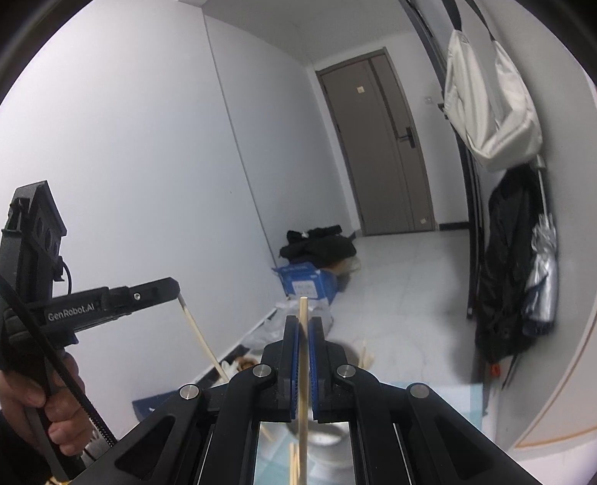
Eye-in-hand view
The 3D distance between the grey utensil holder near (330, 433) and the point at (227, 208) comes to 118.9 cm.
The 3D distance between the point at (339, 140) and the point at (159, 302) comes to 256.9 cm.
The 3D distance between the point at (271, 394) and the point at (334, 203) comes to 233.1 cm.
